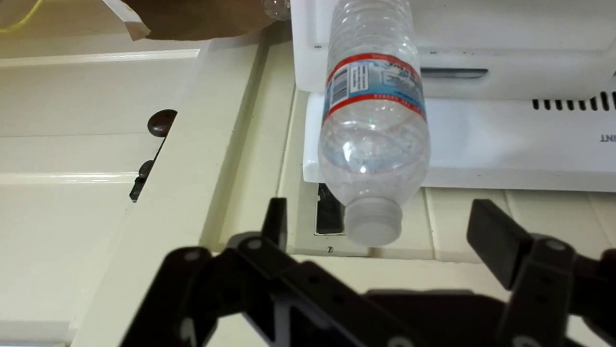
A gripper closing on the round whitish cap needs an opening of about 3 centimetres.
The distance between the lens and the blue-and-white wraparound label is 19 centimetres.
